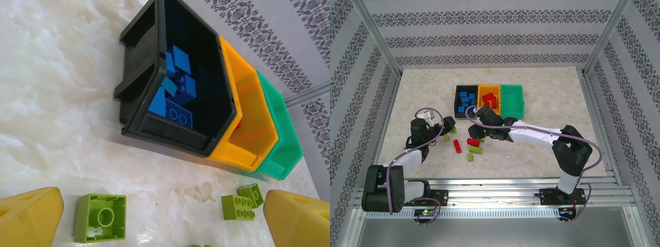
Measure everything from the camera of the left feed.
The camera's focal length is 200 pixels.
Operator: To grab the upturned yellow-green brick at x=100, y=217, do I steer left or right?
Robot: Left for the upturned yellow-green brick at x=100, y=217.
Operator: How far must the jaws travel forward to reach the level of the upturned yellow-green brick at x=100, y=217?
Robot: 0.038 metres.
